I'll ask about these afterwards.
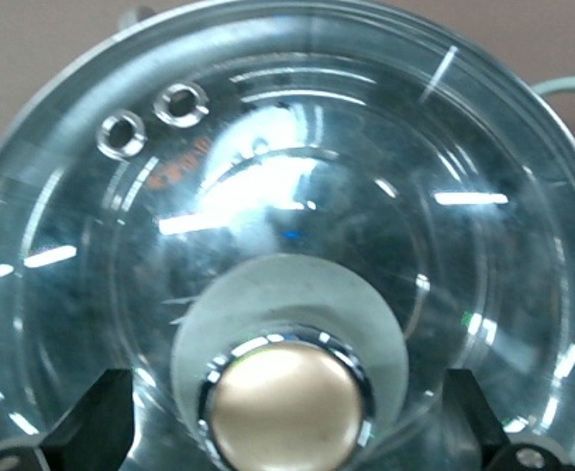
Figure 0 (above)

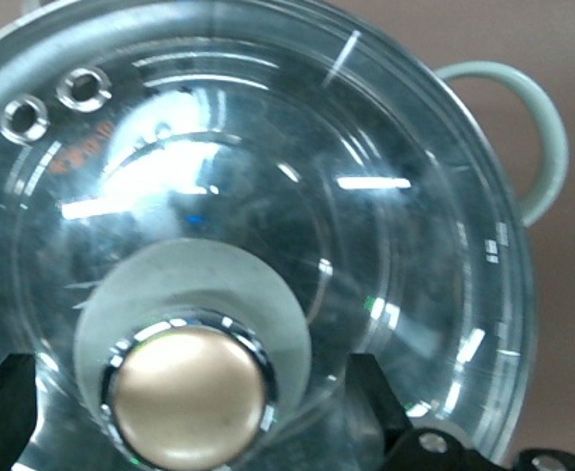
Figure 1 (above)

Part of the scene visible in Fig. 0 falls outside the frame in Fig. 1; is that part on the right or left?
left
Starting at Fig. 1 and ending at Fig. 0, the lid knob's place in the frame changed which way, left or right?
right
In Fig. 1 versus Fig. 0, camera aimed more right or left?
right
